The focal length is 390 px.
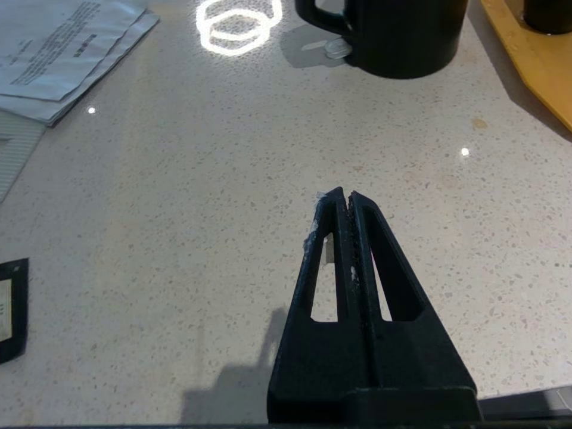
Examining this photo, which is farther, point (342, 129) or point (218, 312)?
point (342, 129)

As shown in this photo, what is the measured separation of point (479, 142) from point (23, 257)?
17.73 inches

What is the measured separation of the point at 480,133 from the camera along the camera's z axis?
0.380 metres

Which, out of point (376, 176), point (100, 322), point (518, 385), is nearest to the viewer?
point (518, 385)

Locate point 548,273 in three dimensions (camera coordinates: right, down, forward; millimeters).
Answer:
(215, 48, 301)

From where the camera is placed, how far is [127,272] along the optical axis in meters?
0.349

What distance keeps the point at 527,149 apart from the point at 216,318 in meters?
0.331

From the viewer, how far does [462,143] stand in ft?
1.234

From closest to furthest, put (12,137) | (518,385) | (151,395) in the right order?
(518,385)
(151,395)
(12,137)

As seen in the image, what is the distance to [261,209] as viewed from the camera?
364 mm

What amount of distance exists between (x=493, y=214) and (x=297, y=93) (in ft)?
0.795

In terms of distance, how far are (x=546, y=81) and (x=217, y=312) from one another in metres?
0.386

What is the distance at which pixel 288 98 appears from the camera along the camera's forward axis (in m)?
0.435

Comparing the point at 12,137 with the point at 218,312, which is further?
the point at 12,137

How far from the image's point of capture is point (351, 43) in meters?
0.428

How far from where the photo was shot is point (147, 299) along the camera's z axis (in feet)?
1.094

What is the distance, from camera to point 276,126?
1.361 feet

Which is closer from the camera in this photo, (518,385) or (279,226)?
(518,385)

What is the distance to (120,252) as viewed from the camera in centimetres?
36.0

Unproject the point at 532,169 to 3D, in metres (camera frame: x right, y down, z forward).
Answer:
(0.234, -0.043, 0.351)

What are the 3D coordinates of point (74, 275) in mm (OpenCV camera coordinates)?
(-188, 54, 355)

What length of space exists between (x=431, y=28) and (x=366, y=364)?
39.2cm

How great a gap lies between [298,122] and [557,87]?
0.922 ft
